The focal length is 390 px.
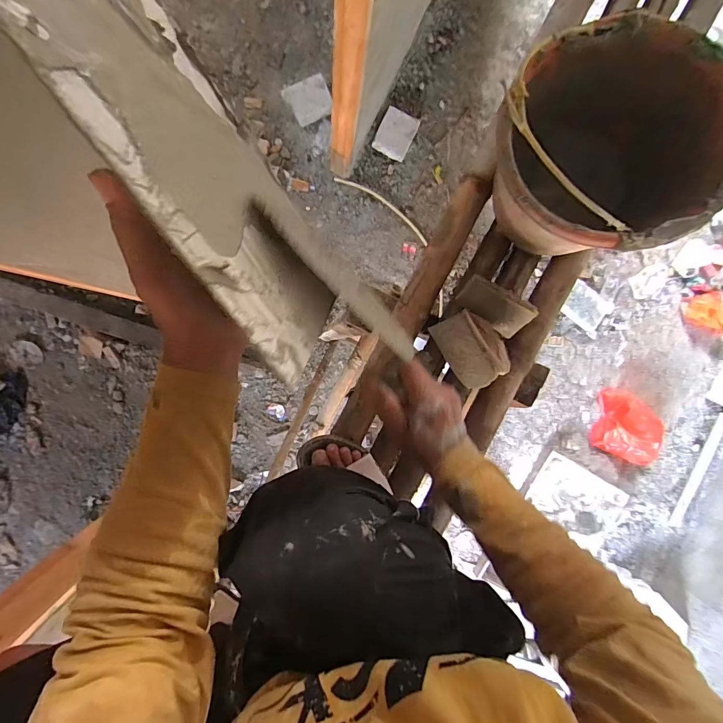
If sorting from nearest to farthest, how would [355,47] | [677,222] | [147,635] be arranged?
[147,635] < [677,222] < [355,47]

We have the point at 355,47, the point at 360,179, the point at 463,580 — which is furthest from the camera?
the point at 360,179

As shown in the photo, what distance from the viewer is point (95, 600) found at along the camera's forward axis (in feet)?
0.795

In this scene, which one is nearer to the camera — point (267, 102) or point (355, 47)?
point (355, 47)

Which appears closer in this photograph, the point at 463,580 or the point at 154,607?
the point at 154,607

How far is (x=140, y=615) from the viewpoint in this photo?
24.2 cm

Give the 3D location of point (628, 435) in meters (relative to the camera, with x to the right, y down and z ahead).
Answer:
(1.573, 0.445, 2.286)

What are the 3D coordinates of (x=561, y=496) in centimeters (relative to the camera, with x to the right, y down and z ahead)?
(119.8, 81.1, 230.4)

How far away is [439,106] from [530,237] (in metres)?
2.316

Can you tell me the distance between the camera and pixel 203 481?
27.2 cm

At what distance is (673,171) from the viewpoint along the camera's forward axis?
1.721 feet

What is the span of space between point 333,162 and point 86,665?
2353mm

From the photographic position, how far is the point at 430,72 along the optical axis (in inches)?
94.50

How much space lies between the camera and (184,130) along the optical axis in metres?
0.206

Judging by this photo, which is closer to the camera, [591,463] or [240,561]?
[240,561]

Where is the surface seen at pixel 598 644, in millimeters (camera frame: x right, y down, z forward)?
(167, 201, 267)

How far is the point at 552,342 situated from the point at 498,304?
2.119 meters

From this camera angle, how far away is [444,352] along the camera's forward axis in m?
0.632

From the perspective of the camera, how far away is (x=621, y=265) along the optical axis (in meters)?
2.457

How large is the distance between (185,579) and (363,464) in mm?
372

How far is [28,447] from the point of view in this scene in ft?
7.197

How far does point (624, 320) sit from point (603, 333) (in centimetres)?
16.3

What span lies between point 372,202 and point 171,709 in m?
2.354
